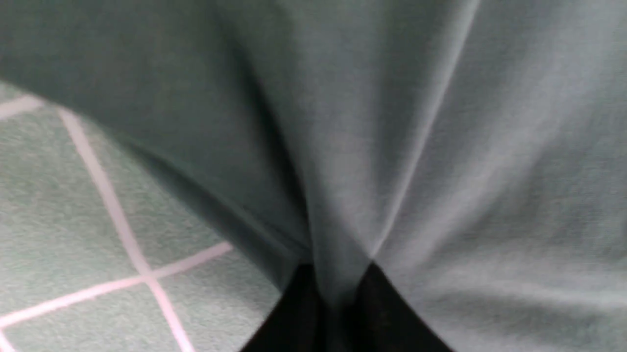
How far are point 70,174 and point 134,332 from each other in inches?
1.81

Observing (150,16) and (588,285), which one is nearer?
(150,16)

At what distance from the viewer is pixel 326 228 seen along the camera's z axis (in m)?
0.105

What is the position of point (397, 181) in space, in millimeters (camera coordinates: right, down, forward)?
(19, -1, 111)

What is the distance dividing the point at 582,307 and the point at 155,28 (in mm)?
144

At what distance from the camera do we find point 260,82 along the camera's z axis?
10.0 centimetres

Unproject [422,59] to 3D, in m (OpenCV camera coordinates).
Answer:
(0.023, -0.029, 0.104)

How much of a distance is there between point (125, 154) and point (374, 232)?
62 millimetres

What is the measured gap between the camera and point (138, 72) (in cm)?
9.6

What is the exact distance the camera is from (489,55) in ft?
0.352

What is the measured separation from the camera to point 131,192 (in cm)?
10.7

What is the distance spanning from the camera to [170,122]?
0.099 metres

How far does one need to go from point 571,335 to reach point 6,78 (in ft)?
0.551

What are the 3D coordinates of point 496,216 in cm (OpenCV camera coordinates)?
(4.7, 0.9, 12.1)

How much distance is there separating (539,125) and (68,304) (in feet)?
0.423

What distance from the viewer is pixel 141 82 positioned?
0.318ft

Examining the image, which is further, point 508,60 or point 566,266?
point 566,266

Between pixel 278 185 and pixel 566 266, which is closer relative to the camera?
pixel 278 185

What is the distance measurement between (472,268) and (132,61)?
0.101 meters

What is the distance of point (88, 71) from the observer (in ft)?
0.310

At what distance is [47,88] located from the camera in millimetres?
94
